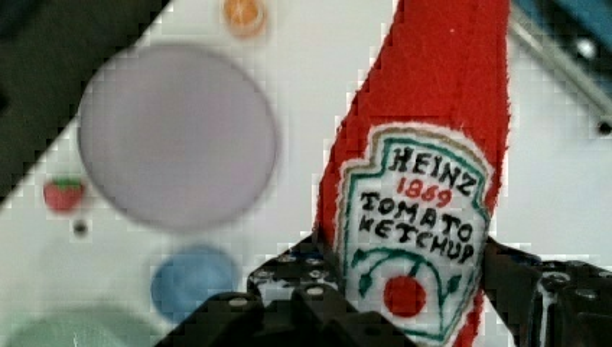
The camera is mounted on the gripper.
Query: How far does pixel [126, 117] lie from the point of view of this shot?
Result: 49.1 cm
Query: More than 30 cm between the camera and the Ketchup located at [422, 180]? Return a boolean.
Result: false
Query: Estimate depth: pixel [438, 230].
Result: 13.7 cm
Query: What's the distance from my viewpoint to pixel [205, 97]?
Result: 49.6 cm
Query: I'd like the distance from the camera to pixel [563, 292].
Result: 11.3 cm
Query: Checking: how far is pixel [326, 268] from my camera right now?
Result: 12.7 cm
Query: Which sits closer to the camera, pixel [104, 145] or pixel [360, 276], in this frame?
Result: pixel [360, 276]
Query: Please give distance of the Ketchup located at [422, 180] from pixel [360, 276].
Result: 3.6 cm
